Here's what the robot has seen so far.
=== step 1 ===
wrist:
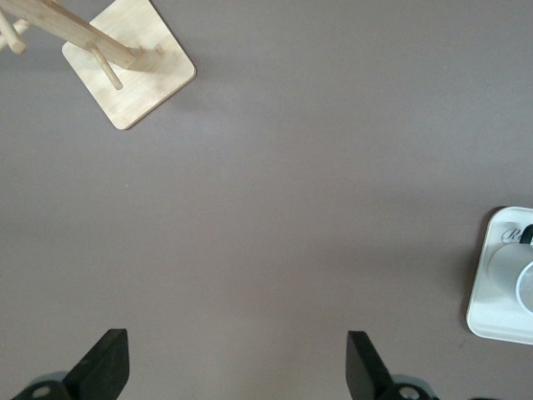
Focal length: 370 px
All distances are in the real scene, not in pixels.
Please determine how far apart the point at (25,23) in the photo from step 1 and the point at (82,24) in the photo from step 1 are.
around 7.4 centimetres
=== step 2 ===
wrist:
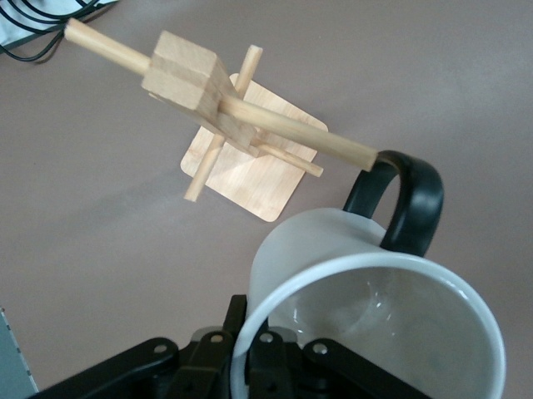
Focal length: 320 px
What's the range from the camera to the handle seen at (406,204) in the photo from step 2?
around 10.6 centimetres
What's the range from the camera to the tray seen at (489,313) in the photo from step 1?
around 60.3 centimetres
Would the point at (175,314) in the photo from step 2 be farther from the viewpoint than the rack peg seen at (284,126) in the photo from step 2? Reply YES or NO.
YES
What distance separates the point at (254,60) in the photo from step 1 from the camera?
around 58.0 centimetres
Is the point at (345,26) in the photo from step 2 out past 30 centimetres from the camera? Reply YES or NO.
YES
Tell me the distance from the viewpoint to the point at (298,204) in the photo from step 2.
around 47.4 centimetres
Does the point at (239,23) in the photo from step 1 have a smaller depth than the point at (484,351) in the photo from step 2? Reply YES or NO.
NO
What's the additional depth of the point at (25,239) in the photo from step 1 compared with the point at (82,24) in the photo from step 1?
around 20.9 centimetres
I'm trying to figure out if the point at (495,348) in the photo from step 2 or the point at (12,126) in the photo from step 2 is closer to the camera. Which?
the point at (495,348) in the photo from step 2
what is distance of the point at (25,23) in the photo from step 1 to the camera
around 37.2 centimetres
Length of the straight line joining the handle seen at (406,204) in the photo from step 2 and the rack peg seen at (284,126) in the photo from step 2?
around 6.7 centimetres
